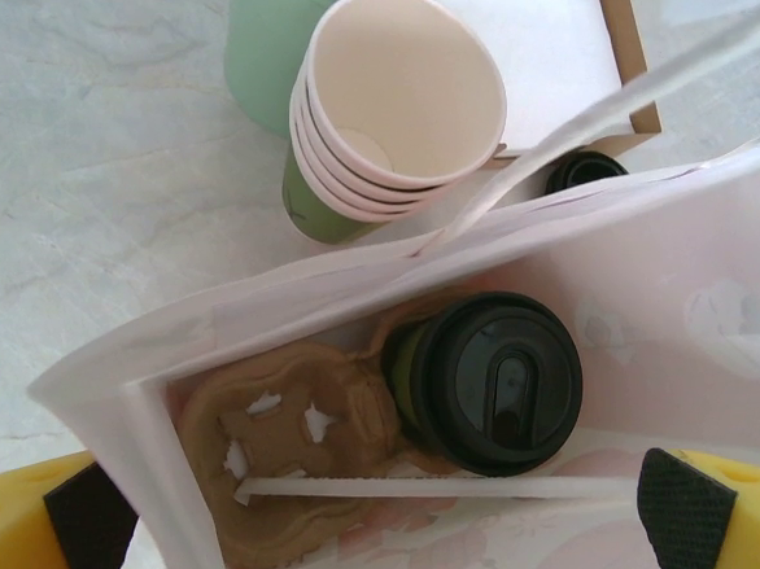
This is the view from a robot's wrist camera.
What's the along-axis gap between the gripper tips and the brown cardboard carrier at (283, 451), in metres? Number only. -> 0.146
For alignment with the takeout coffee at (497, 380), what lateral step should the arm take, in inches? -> 2.0 to the right
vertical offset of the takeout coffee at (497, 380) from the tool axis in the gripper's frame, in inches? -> 2.7 down
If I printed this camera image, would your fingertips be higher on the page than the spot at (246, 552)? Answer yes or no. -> yes
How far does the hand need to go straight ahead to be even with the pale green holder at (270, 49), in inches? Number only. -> 9.2
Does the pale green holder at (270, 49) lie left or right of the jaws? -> left
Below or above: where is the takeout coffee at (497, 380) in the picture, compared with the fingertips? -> above
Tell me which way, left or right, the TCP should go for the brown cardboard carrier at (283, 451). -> left
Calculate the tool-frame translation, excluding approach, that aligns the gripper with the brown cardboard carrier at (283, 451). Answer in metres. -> 0.057 to the left, 0.136 down
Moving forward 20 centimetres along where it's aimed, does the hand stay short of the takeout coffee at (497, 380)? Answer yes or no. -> no
